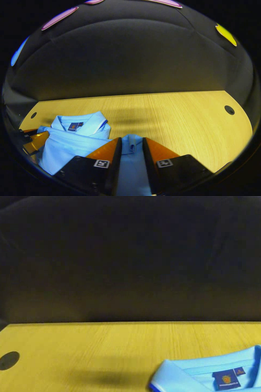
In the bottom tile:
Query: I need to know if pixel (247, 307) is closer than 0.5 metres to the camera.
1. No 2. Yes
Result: 2.
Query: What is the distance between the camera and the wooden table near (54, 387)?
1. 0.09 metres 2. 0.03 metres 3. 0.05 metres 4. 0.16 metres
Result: 4.
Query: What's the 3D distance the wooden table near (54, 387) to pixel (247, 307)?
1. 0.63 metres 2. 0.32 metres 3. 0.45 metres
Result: 2.
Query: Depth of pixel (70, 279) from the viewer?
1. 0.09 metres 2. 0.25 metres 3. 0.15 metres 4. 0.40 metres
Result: 2.
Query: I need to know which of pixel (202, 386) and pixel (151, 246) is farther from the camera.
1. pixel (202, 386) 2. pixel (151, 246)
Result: 2.
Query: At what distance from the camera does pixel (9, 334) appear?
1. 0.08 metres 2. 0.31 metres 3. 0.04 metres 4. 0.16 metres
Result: 2.
